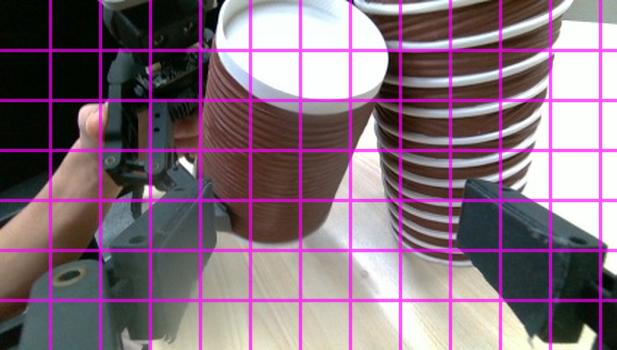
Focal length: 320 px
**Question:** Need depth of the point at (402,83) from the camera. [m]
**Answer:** Estimated at 0.140 metres.

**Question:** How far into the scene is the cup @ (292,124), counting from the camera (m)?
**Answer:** Around 0.105 metres.

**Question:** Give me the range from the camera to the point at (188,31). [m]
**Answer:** It's 0.182 metres away.

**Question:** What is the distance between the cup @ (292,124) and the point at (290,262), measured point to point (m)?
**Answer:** Close to 0.159 metres.

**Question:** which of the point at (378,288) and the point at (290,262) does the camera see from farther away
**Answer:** Looks like the point at (290,262).

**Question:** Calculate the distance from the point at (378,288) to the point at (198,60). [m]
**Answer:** Around 0.183 metres, point to point.

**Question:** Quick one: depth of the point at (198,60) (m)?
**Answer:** 0.192 metres, roughly.

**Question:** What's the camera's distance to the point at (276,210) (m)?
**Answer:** Maybe 0.144 metres.

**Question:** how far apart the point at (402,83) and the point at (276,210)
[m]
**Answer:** Best guess: 0.080 metres.

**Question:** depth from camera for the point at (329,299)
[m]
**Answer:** Somewhere near 0.208 metres.

